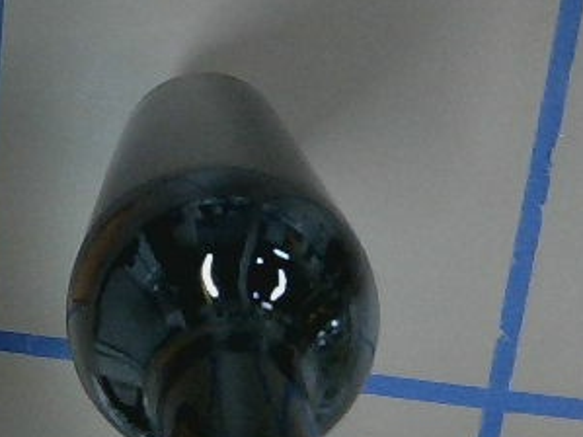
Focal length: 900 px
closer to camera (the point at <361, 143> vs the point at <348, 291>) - the point at <348, 291>
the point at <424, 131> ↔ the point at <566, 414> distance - 14.7 centimeters
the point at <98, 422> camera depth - 41.8 centimeters
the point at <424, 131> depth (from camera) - 39.8 centimeters
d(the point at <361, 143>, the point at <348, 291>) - 20.3 centimeters
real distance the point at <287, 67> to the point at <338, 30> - 2.6 centimeters
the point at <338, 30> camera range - 38.5 centimeters
